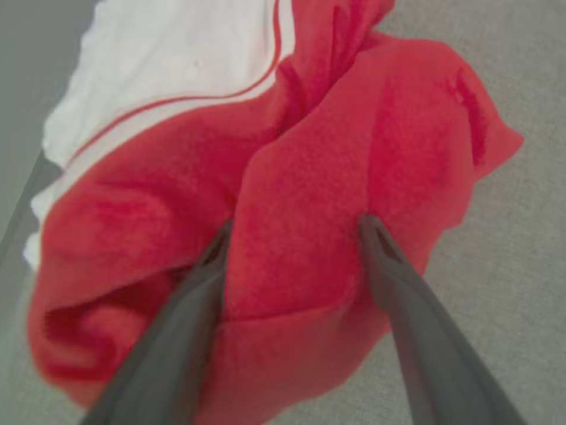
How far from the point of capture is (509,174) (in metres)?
0.134

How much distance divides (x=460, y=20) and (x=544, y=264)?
138 mm

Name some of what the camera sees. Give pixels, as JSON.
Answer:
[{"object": "garment", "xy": [305, 195]}]

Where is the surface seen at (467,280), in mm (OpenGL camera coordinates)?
(93, -34, -135)

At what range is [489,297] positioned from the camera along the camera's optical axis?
5.26 inches

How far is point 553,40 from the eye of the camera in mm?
136

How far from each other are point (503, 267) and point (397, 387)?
0.081 m

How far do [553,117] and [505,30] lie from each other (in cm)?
5.5

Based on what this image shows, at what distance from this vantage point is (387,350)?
13.9 centimetres

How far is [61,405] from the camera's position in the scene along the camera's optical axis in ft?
0.565

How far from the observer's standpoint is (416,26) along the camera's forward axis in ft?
0.468

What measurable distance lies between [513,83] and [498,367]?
149mm

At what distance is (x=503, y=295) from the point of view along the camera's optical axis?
13.3cm

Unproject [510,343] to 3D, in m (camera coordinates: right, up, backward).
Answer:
(0.115, -0.067, -0.132)

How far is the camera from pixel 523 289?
0.132 m
